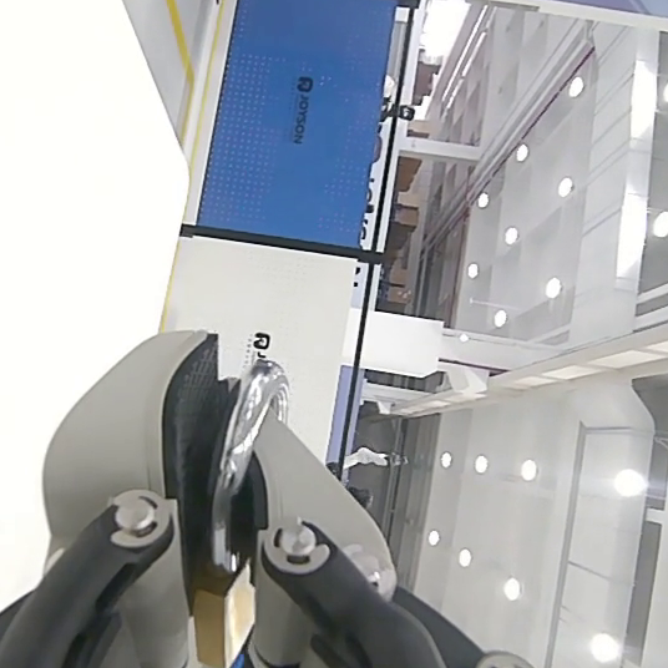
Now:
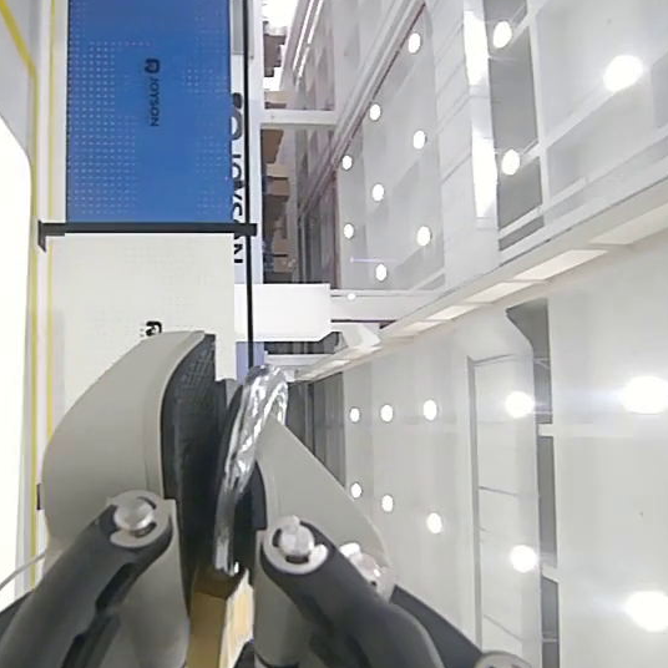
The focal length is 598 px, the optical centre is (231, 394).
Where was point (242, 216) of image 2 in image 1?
[367, 242]
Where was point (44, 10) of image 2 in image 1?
[210, 21]
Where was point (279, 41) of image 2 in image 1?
[433, 70]
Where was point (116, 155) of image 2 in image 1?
[254, 166]
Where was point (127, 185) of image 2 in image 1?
[260, 196]
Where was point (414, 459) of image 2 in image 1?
[502, 518]
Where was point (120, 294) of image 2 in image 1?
[234, 302]
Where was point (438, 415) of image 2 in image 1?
[536, 477]
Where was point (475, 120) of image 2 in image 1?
[630, 175]
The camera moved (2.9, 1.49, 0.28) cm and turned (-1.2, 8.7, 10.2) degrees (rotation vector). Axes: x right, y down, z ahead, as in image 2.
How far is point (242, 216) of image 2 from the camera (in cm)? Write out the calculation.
In image 1: (367, 242)
Lens distortion: small
Without the rotation = (367, 242) rotated by (1.2, -8.7, -10.2) degrees = (245, 218)
Shift in x = 245 − 242 = 3 px, too small to triangulate
Depth by eye ≈ 338.8 cm
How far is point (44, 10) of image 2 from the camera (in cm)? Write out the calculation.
In image 1: (210, 21)
Lens distortion: too large to triangulate
Depth by eye ≈ 323.9 cm
